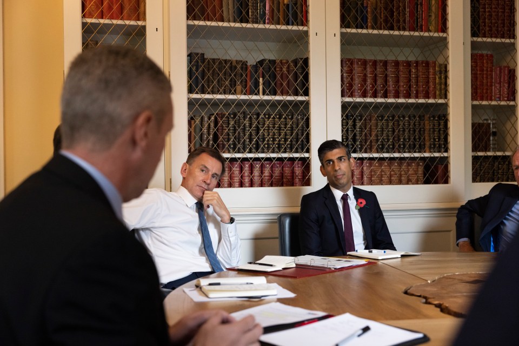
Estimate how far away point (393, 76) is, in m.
3.56
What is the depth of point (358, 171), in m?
3.52
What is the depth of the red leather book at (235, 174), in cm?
333.0
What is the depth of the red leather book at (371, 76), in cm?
351.6
